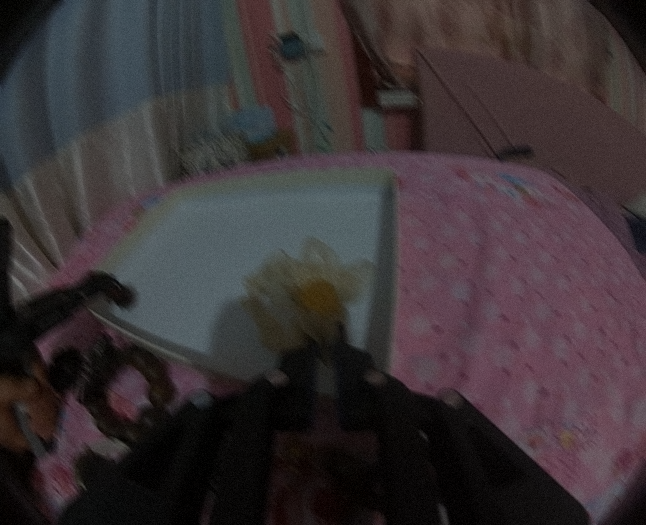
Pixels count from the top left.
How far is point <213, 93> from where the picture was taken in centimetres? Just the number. 85.0
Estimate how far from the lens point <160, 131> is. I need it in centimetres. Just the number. 51.0
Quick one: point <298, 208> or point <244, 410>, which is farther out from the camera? point <298, 208>
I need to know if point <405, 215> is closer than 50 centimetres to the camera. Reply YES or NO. YES.
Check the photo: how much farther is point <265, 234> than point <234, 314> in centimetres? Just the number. 7.3
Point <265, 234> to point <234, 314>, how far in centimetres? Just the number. 10.2
